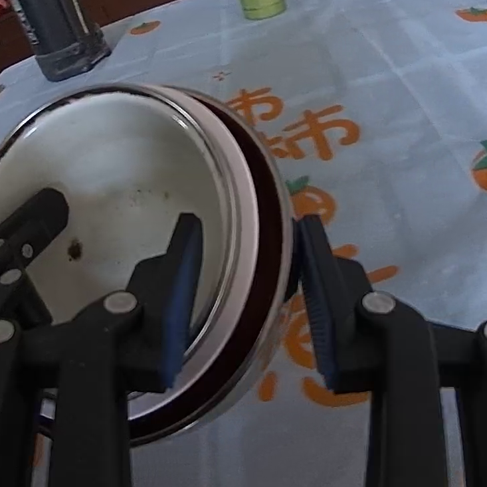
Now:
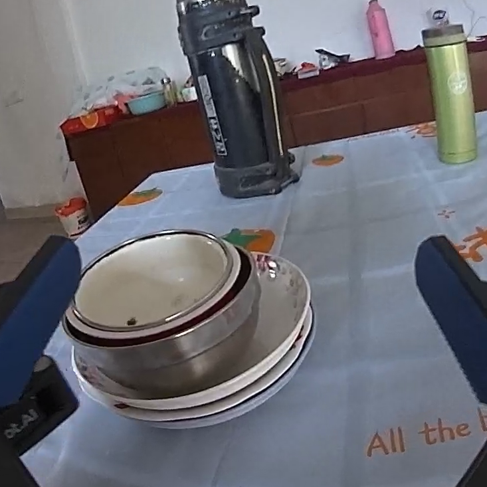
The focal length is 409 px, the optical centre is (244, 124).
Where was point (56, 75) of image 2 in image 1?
out of view
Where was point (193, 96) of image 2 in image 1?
out of view
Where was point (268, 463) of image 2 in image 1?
hidden
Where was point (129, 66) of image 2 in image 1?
out of view
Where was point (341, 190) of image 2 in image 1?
[141, 59]
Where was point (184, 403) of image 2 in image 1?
out of view
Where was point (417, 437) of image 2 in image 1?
hidden
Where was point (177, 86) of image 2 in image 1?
out of view
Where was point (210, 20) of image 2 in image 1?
out of view
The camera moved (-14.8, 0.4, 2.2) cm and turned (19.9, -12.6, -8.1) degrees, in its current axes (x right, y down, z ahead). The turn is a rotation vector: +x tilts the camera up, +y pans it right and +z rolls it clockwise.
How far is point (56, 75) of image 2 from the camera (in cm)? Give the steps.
In image 1: out of view, so can't triangulate
Depth by eye ≈ 306.7 cm
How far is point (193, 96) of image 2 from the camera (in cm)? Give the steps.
In image 1: out of view, so can't triangulate
Depth by eye ≈ 258.4 cm
